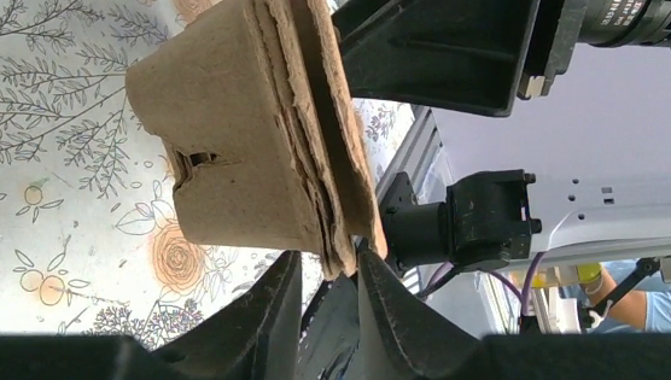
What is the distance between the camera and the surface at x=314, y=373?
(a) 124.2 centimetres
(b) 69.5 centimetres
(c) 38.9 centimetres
c
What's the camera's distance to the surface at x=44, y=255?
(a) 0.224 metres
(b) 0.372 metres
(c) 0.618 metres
a
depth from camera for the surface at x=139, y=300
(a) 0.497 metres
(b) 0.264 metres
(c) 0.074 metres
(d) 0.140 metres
b
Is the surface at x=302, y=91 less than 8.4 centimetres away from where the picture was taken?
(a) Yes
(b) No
b
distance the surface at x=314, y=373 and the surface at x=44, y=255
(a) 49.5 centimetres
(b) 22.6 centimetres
b
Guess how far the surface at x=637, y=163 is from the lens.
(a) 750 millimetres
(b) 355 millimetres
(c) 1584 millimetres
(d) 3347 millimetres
a
